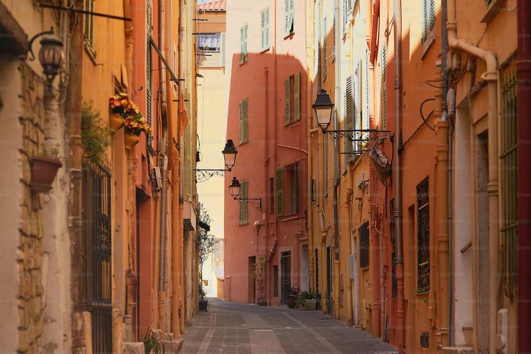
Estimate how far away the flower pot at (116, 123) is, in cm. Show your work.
Edge pixels: (115, 113), (115, 133)
Real span ≈ 21.2 cm
Span in the image = 133 − 113 = 20 px
Focal length ≈ 830 px
Depth = focal length × real span ÷ span in the image = 830 × 21.2 ÷ 20 = 879.8 cm
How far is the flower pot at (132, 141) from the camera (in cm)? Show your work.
Edge pixels: (129, 132), (129, 149)
Real span ≈ 20.3 cm
Span in the image = 149 − 132 = 17 px
Depth = focal length × real span ÷ span in the image = 830 × 20.3 ÷ 17 = 991.1 cm
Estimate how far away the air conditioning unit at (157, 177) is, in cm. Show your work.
Edge pixels: (154, 166), (160, 190)
Real span ≈ 37.0 cm
Span in the image = √((160 − 154)² + (190 − 166)²) = 25 px
Depth = focal length × real span ÷ span in the image = 830 × 37.0 ÷ 25 = 1228.4 cm
